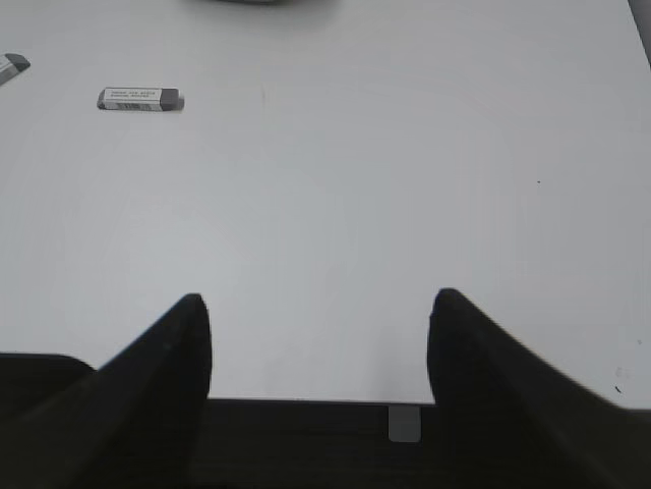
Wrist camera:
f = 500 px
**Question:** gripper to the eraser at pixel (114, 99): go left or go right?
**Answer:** left

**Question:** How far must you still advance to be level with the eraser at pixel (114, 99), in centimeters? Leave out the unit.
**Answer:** 29.8

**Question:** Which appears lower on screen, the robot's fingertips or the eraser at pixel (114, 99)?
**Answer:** the robot's fingertips

